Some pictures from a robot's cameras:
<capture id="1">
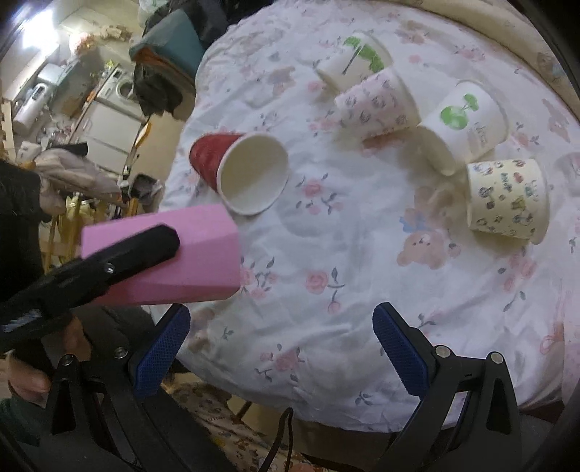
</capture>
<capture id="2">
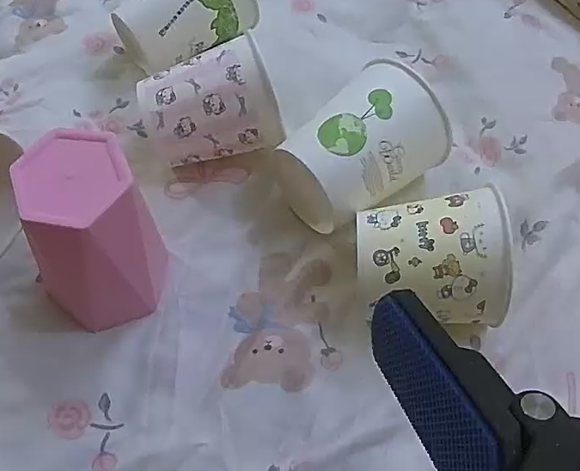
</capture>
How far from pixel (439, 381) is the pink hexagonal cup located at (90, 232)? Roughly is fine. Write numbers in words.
Fourteen centimetres
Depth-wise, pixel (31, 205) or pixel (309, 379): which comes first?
Pixel (31, 205)
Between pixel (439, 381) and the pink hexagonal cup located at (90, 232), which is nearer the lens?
Pixel (439, 381)
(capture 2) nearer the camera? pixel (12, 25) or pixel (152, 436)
Pixel (152, 436)
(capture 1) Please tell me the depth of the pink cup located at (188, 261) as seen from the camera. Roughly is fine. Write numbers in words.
Twelve centimetres
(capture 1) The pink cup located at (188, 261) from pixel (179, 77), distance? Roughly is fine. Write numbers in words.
Fifty-nine centimetres
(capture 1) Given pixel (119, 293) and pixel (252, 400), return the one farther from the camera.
Pixel (252, 400)
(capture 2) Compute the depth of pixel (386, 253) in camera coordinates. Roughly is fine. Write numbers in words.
Twenty-four centimetres
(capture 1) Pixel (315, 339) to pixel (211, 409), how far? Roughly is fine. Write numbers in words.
Twenty-nine centimetres
